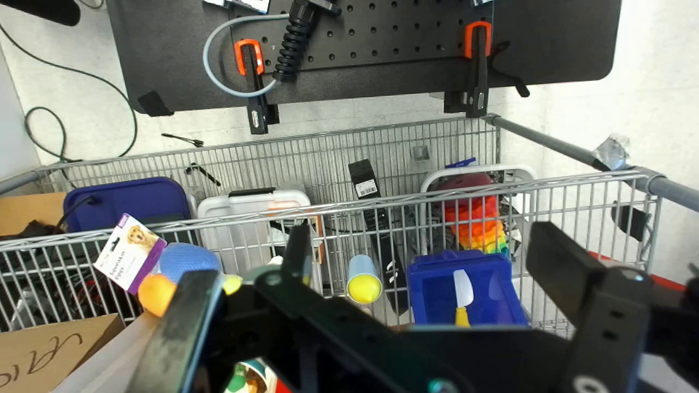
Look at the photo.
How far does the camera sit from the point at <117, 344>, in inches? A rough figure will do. Approximately 21 inches
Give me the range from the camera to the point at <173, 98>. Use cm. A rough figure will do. Approximately 50 centimeters
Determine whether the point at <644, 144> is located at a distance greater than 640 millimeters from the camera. Yes
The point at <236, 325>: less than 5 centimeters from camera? No
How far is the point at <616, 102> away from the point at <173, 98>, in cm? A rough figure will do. Approximately 130 centimeters
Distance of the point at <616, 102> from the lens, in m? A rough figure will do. Approximately 1.25 meters
